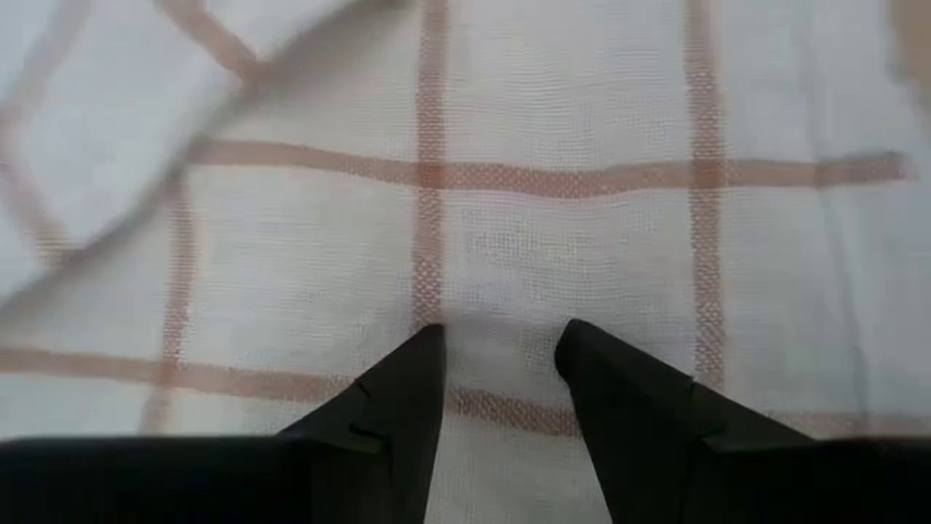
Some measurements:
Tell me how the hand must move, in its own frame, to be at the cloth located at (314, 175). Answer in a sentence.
To land the fingertips on the cloth located at (314, 175), translate the gripper 0.049 m left, 0.037 m up and 0.022 m forward.
